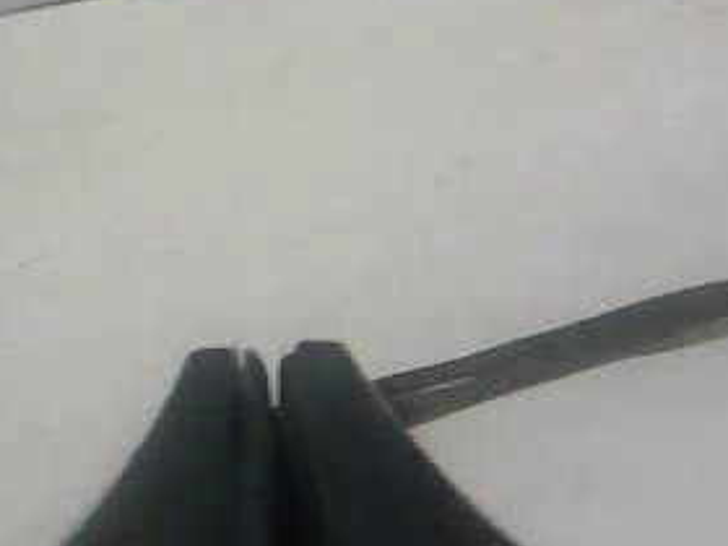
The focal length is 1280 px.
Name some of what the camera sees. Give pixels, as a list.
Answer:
- cord (607,334)

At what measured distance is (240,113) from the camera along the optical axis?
54.0 cm

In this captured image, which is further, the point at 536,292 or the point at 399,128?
the point at 399,128

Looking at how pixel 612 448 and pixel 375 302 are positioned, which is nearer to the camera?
pixel 612 448

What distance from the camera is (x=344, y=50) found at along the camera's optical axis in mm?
568

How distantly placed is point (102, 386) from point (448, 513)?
1.132 ft

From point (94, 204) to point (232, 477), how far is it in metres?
0.425

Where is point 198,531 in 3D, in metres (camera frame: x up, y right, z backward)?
(-0.016, -0.011, -0.083)

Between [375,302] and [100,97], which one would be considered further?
[100,97]

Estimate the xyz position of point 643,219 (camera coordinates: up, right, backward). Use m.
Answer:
(0.019, 0.094, -0.442)

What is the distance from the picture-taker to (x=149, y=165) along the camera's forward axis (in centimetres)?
51.9

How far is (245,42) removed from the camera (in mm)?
590

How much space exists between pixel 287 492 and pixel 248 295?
34.3cm

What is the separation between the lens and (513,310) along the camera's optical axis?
417 millimetres

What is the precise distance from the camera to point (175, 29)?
612mm

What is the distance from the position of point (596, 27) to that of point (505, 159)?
103mm

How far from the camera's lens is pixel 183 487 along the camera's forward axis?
0.089 m

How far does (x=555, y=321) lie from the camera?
0.409 m
